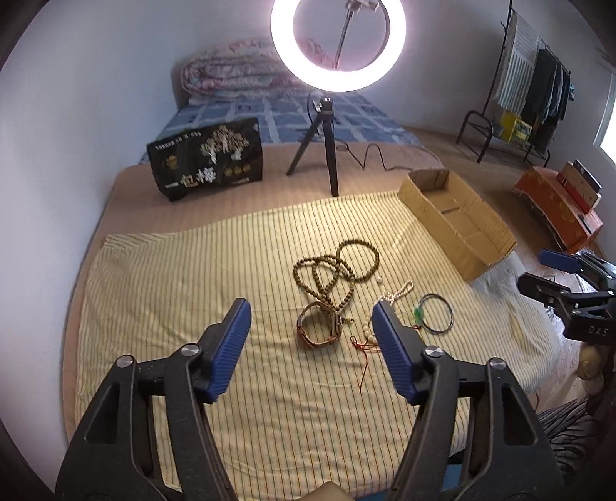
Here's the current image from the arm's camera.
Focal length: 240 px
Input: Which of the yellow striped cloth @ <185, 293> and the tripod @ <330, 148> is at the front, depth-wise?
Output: The yellow striped cloth
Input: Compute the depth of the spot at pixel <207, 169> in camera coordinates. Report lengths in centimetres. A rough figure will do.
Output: 43 cm
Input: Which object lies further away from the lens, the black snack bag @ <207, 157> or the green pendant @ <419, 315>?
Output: The black snack bag
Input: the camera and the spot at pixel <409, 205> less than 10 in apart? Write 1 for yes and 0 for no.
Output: 0
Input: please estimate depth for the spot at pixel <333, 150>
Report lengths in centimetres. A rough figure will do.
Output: 45 cm
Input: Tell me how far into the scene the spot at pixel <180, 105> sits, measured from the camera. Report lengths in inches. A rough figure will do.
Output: 37 in
